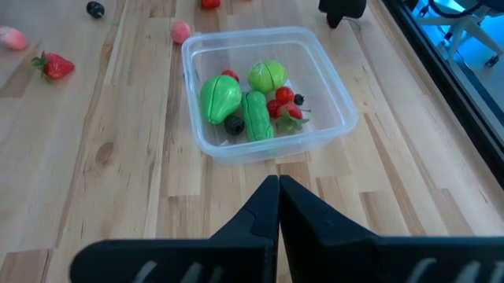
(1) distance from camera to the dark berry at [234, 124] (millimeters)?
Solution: About 314 mm
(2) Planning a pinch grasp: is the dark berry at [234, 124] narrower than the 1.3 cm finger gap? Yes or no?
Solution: No
